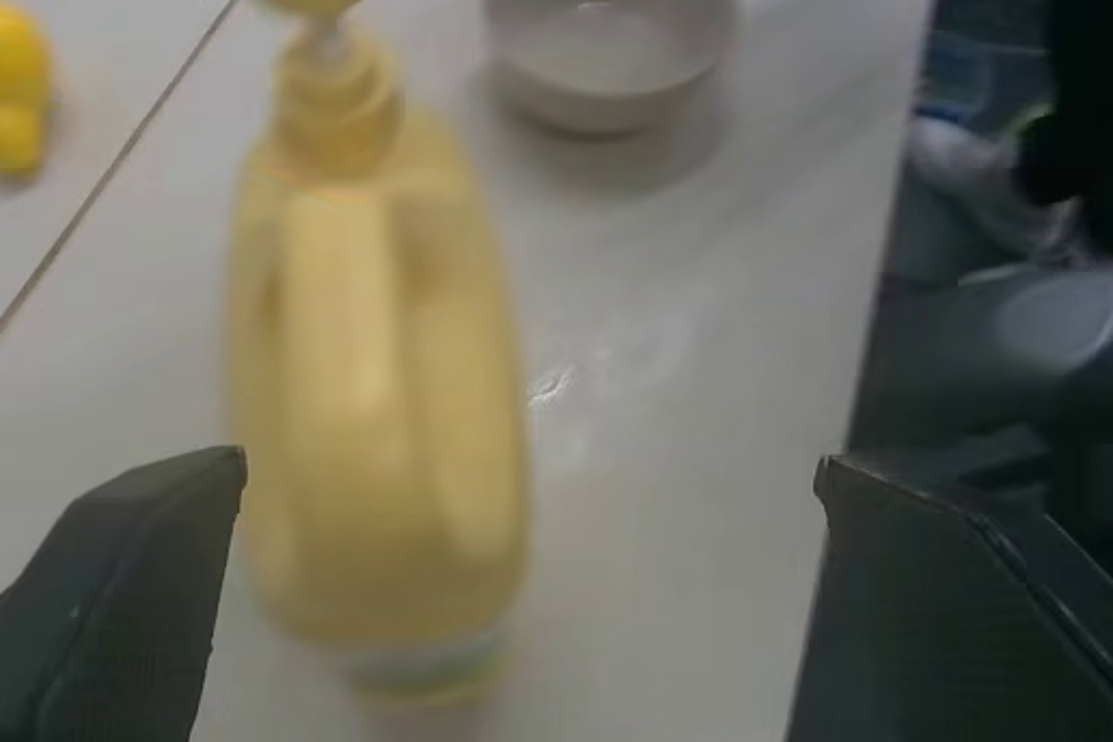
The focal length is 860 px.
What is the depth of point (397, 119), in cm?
17.7
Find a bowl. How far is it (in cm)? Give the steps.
Pixel: (611, 16)
Opposite edges: (487, 41), (735, 10)
Apparent size = √((735 − 487)² + (41 − 10)²) = 250 px
Physical size ≈ 11.6 cm
Distance from the camera = focal length × physical size ÷ apparent size = 860 × 11.6 ÷ 250 = 39.9 cm
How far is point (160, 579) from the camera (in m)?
0.074
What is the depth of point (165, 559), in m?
0.076
